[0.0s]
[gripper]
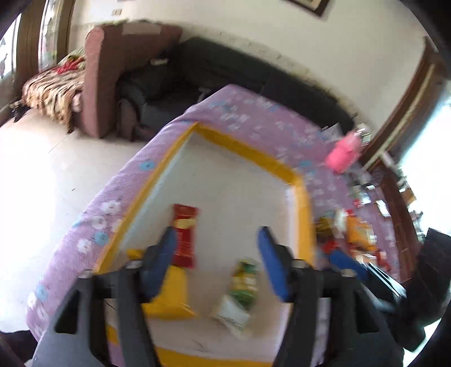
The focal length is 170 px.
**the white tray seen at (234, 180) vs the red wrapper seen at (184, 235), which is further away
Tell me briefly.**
My answer is the white tray.

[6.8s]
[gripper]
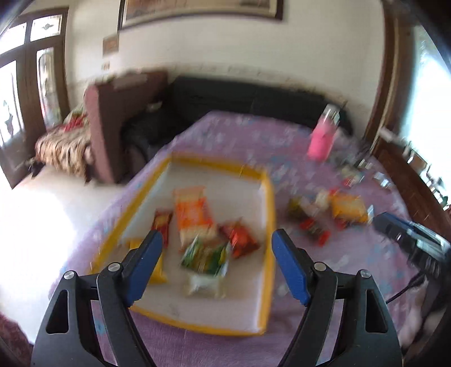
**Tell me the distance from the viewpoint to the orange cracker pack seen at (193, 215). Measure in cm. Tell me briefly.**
Looks like 28.4 centimetres.

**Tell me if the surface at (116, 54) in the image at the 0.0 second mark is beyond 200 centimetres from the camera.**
no

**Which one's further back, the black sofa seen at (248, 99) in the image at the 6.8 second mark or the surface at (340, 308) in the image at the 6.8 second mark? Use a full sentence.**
The black sofa seen at (248, 99) in the image at the 6.8 second mark sits farther back.

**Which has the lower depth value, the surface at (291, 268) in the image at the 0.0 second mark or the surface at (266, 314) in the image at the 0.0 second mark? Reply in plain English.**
the surface at (291, 268) in the image at the 0.0 second mark

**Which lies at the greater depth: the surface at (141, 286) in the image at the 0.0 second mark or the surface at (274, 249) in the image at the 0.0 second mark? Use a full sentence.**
It's the surface at (274, 249) in the image at the 0.0 second mark.

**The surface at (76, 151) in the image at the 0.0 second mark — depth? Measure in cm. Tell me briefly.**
It's roughly 102.1 centimetres from the lens.

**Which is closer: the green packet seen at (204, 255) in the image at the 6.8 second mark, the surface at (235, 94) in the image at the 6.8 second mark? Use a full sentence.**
The green packet seen at (204, 255) in the image at the 6.8 second mark is nearer.

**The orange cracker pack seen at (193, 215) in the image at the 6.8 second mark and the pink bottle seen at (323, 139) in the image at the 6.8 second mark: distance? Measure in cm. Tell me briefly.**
~47.8 centimetres

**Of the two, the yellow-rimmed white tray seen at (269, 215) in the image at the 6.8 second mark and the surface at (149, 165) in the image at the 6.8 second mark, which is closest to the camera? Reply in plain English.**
Looks like the yellow-rimmed white tray seen at (269, 215) in the image at the 6.8 second mark.

